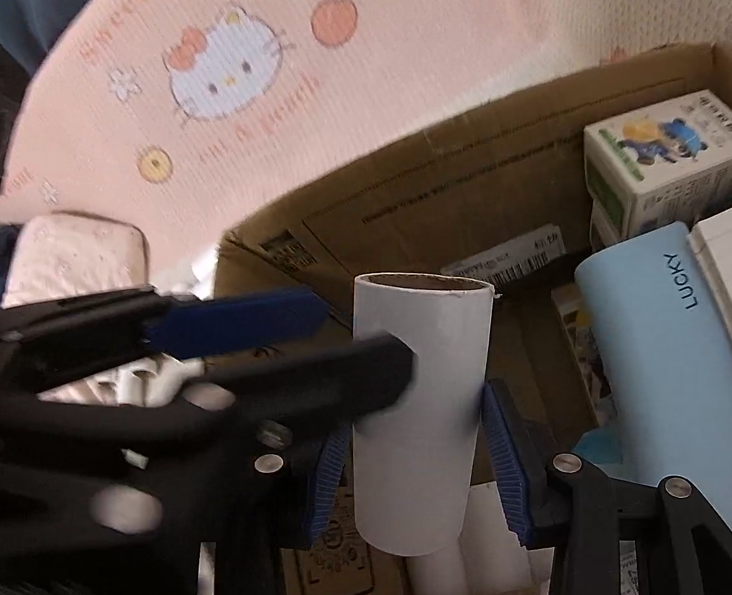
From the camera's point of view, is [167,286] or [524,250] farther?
[167,286]

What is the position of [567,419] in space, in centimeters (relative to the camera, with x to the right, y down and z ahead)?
(13.2, 8.3, 22.3)

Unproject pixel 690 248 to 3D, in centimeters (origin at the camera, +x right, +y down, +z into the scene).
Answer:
(13.2, -1.9, 11.6)

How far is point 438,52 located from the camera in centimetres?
41.2

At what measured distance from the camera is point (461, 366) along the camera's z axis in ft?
0.363

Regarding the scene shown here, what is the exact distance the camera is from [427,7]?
1.226 feet

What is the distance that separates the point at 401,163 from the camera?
6.66 inches

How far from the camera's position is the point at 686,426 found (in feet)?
0.337

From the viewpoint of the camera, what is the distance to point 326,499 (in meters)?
0.085

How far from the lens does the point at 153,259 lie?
62.1cm

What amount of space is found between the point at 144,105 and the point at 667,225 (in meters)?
0.614

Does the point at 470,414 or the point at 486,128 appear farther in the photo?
the point at 486,128

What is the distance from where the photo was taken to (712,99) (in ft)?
0.367

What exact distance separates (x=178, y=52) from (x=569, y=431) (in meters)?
0.603

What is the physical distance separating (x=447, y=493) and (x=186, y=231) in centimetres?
61.2

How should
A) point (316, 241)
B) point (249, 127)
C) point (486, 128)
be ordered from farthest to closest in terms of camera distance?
point (249, 127), point (316, 241), point (486, 128)

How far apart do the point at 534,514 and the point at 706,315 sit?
4.43 inches

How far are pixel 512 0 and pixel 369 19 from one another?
0.181m

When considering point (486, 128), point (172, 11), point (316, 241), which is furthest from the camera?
point (172, 11)

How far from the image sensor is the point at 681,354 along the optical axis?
0.364 feet

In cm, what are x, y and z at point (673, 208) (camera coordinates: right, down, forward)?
(13.0, -3.7, 12.3)

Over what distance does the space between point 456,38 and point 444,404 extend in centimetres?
46.3

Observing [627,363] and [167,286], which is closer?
[627,363]
